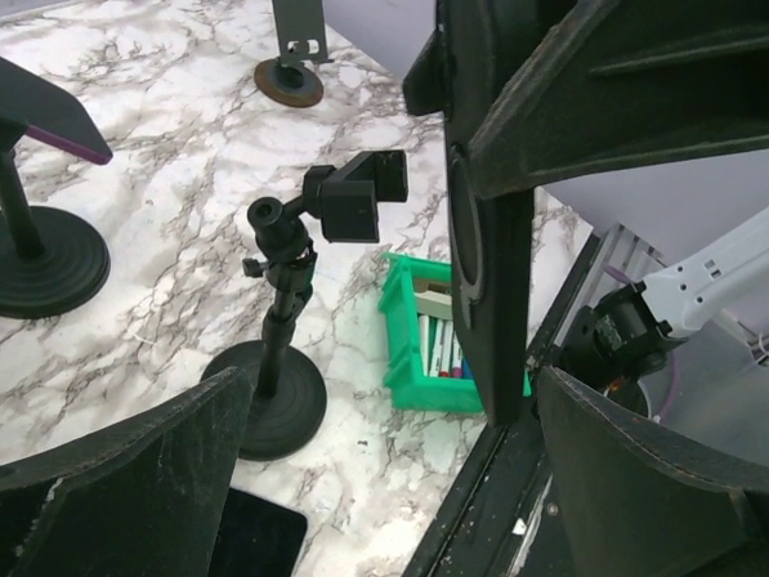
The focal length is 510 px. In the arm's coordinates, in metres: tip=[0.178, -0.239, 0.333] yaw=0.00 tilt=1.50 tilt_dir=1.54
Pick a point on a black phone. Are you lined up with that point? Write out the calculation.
Black phone: at (262, 535)
Where the gripper would land if it went straight down: (265, 558)
Offset right in the picture: about -0.006 m
Offset up in the picture: about 0.017 m
Picture right, in the arm's axes = (cos(yaw), sin(yaw)) = (cos(0.00), sin(0.00)) = (1.000, 0.000)
Picture up, in the arm's axes = (-sin(yaw), cos(yaw)) = (0.000, 1.000)
Move = offset right * picture right + offset up * picture up = -0.006 * (1.000, 0.000) + 0.017 * (0.000, 1.000) = (-0.006, 0.017) m
New position = tip + move = (0.178, -0.239) + (-0.006, 0.017) = (0.172, -0.222) m
Length of the move = sqrt((-0.006)^2 + 0.017^2) = 0.018 m
Lined up (within 0.02 m)? 0.018 < 0.02, so yes
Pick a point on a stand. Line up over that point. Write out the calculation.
Stand: at (341, 198)
Where the gripper would land if it went straight down: (265, 558)
Offset right in the picture: about -0.018 m, ignoring height (the point only appears right of the landing spot because of the viewpoint)
Offset up in the picture: about 0.093 m
Picture right, in the arm's axes = (cos(yaw), sin(yaw)) = (cos(0.00), sin(0.00)) = (1.000, 0.000)
Picture up, in the arm's axes = (-sin(yaw), cos(yaw)) = (0.000, 1.000)
Move = offset right * picture right + offset up * picture up = -0.018 * (1.000, 0.000) + 0.093 * (0.000, 1.000) = (-0.018, 0.093) m
New position = tip + move = (0.178, -0.239) + (-0.018, 0.093) = (0.160, -0.146) m
Length of the move = sqrt((-0.018)^2 + 0.093^2) = 0.095 m
Lined up already (within 0.02 m)? 0.095 >= 0.02, so no
